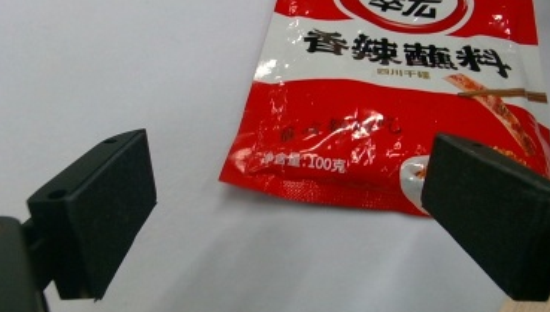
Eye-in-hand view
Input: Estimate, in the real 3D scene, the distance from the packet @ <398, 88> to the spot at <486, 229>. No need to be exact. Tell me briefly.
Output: I get 10 centimeters.
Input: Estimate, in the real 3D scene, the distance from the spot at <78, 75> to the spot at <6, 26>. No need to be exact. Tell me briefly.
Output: I get 8 centimeters.
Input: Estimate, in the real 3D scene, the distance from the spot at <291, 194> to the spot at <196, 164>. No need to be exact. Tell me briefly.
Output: I get 5 centimeters.
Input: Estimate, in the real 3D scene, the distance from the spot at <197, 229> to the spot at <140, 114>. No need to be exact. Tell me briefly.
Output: I get 7 centimeters.
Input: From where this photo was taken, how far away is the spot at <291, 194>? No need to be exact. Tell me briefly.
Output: It's 15 centimeters away.
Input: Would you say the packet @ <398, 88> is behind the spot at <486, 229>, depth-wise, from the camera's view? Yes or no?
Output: Yes.
